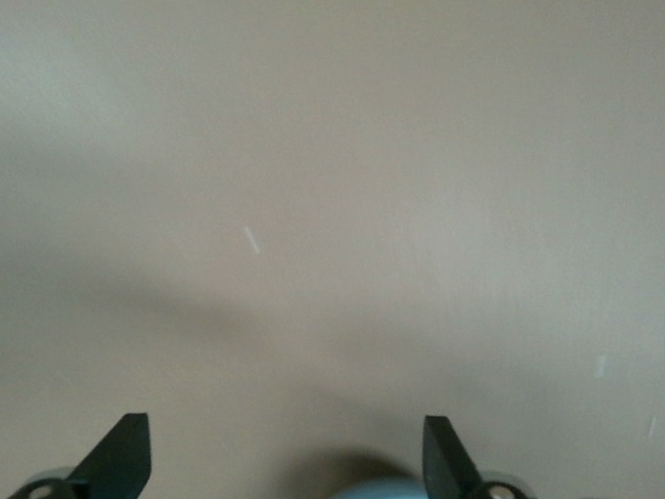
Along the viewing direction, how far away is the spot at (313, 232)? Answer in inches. Around 11.0 in.
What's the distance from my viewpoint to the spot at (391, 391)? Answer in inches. Around 11.5 in.
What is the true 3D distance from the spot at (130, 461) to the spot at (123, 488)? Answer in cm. Around 0.7 cm.
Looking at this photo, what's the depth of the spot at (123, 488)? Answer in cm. Around 12.7 cm.
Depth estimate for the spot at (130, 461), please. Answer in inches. Around 5.2 in.
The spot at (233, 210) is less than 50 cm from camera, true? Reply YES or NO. YES.
